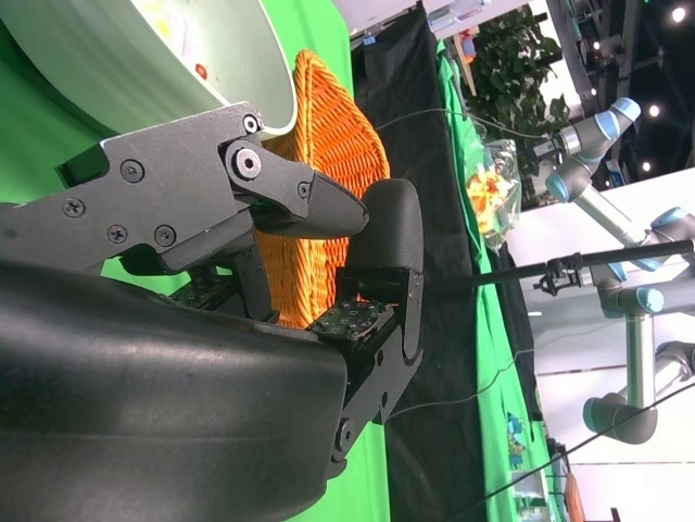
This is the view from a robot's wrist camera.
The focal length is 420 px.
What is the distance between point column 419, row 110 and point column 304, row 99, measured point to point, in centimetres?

Best guess: 80.2 centimetres.

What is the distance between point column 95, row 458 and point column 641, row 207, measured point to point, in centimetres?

Best guess: 218.5 centimetres.

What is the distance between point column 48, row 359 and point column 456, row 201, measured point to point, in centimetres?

Best guess: 98.3 centimetres.

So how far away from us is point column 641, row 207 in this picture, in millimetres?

Its depth is about 1807 millimetres.

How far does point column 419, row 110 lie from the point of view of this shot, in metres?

Close to 1.095 metres.

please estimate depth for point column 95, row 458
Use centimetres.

It's roughly 6.1 centimetres from the lens.

